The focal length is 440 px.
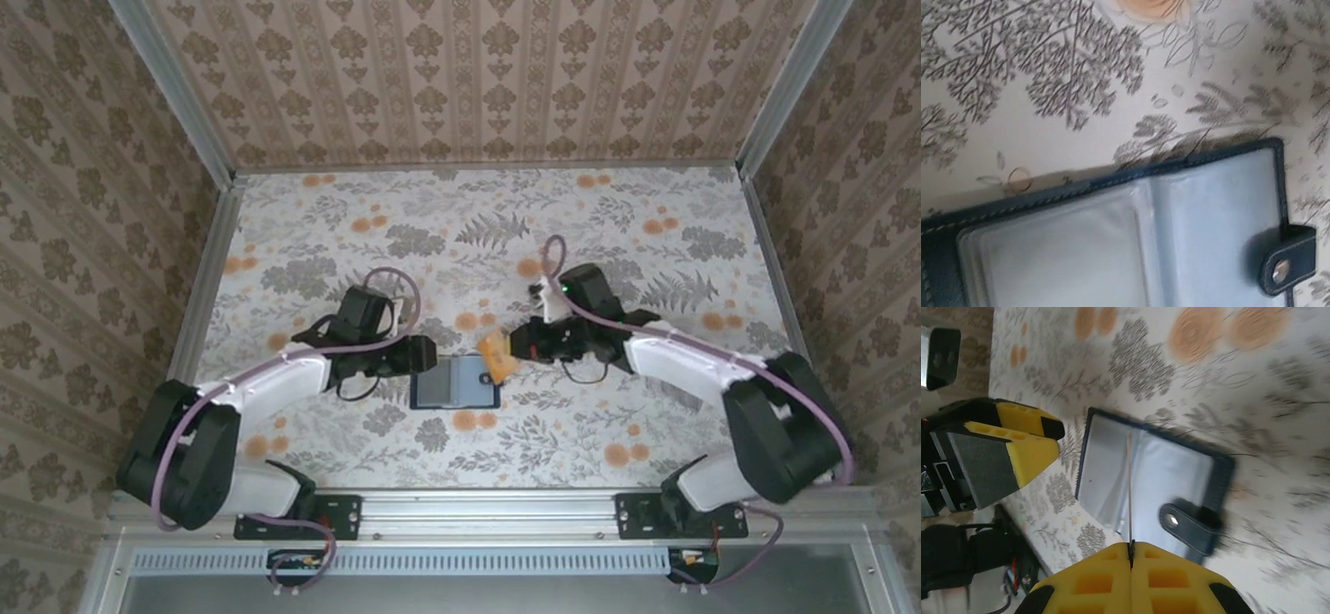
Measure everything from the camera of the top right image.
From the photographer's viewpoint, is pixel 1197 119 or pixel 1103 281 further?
pixel 1197 119

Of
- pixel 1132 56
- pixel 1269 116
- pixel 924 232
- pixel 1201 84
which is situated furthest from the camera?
pixel 1269 116

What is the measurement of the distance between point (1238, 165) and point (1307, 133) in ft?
0.199

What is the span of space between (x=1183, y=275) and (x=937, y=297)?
90 millimetres

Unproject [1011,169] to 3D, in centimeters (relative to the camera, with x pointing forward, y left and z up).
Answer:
(13.0, 3.5, -0.5)

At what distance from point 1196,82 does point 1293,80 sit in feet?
0.207

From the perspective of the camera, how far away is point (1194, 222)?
167mm

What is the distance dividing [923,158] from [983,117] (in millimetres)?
21

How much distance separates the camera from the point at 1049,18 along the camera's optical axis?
5.43 inches

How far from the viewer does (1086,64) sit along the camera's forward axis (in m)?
0.146

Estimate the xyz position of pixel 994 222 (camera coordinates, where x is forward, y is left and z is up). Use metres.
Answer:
(0.125, 0.038, -0.020)

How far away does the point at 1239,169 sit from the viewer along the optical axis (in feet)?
0.592

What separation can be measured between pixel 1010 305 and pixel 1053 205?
0.033 meters

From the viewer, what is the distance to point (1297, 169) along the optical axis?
21.6 cm

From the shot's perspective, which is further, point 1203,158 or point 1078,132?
point 1203,158

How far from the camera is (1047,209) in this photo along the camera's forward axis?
0.441 feet

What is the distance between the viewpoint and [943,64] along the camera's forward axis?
0.118 meters

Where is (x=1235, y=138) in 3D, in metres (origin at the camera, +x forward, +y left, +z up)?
(0.191, -0.046, 0.006)

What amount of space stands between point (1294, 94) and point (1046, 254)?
14.3 centimetres

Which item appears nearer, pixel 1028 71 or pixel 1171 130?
pixel 1028 71

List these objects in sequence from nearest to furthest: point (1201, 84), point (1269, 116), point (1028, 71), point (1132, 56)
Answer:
point (1028, 71) < point (1132, 56) < point (1201, 84) < point (1269, 116)

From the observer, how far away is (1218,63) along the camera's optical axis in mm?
184

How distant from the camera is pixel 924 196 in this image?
0.377 feet
